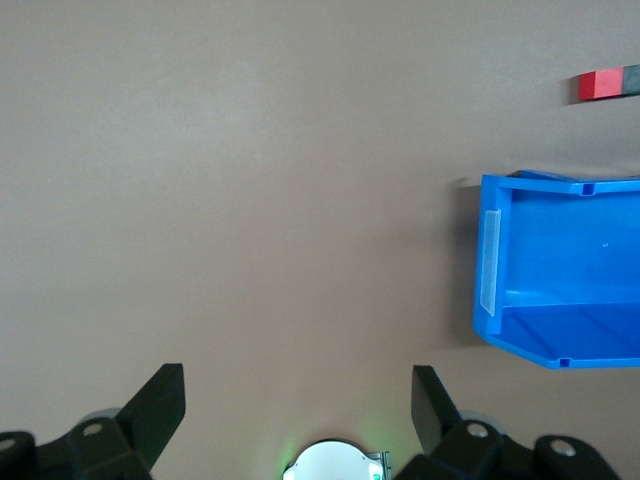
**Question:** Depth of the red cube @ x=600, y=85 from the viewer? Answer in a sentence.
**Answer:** In this image, the depth of the red cube @ x=600, y=85 is roughly 0.52 m.

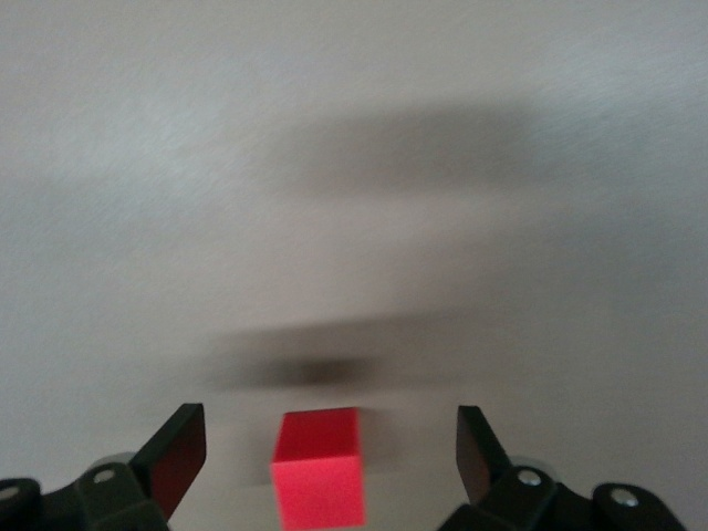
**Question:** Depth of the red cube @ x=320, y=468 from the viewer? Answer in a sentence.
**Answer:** In this image, the depth of the red cube @ x=320, y=468 is roughly 0.17 m.

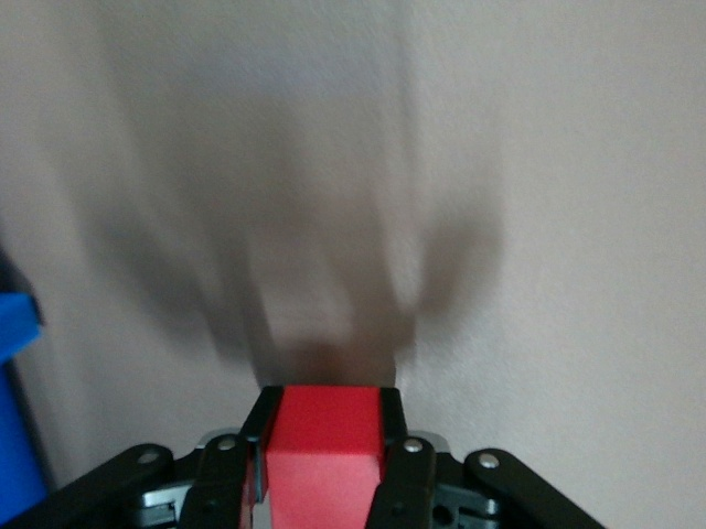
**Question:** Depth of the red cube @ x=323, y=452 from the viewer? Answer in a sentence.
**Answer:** In this image, the depth of the red cube @ x=323, y=452 is roughly 0.12 m.

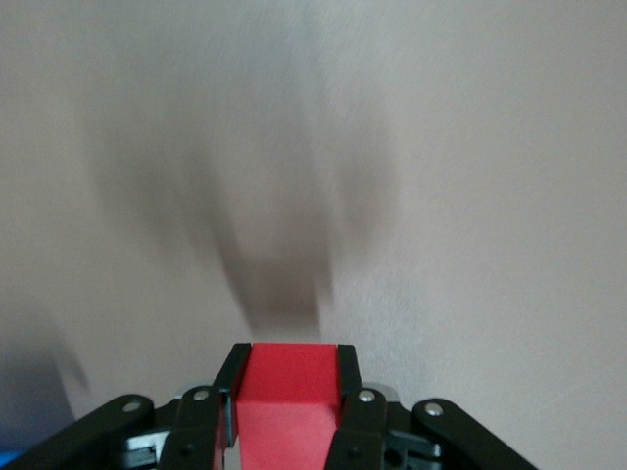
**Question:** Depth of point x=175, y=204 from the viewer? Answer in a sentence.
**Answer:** In this image, the depth of point x=175, y=204 is roughly 0.18 m.

